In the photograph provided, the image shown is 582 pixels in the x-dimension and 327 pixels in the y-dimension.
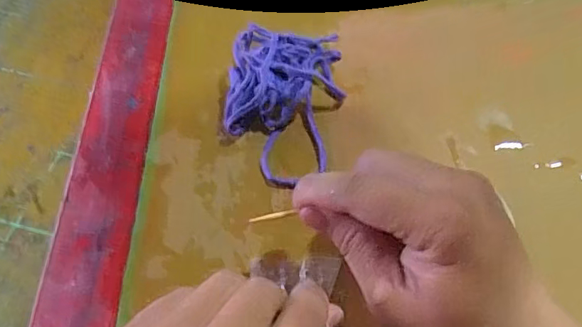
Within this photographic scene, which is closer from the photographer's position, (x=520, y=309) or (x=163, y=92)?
(x=520, y=309)

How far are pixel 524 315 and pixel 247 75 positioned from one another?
182 millimetres

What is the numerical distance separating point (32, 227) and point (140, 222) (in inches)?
3.03

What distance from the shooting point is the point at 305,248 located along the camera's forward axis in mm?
249

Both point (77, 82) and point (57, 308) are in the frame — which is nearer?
point (57, 308)

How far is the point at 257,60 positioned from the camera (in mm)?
279

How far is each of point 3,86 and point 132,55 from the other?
0.10 metres

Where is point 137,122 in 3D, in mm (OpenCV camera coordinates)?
(-89, -24, 292)

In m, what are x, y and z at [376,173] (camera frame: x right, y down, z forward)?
(0.034, 0.004, 0.200)

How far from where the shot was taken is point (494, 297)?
17.7cm

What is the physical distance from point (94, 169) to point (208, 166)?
63mm

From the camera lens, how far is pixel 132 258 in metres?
0.25

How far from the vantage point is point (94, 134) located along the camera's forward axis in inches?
11.45

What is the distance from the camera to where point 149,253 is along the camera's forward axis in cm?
25.2

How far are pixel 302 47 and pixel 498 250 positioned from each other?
6.37 inches

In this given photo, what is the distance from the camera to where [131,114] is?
0.969 ft

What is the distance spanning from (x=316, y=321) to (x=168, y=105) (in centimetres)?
17.0

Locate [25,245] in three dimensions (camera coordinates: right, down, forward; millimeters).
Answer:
(-150, 46, 285)

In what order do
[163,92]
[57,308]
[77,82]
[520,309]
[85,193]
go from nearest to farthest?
[520,309]
[57,308]
[85,193]
[163,92]
[77,82]

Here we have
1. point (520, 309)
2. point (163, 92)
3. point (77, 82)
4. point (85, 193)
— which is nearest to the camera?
point (520, 309)

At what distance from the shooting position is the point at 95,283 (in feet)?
0.80

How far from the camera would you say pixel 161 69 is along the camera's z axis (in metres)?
0.32

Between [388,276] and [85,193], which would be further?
[85,193]
